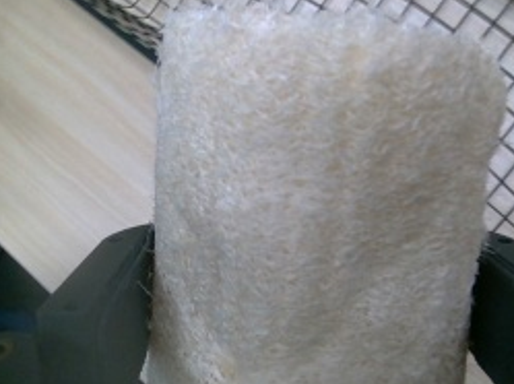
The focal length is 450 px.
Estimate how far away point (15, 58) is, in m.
0.316
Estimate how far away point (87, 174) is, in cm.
30.5
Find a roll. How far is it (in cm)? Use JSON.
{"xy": [320, 236], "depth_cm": 6.6}
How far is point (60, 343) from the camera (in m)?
0.066
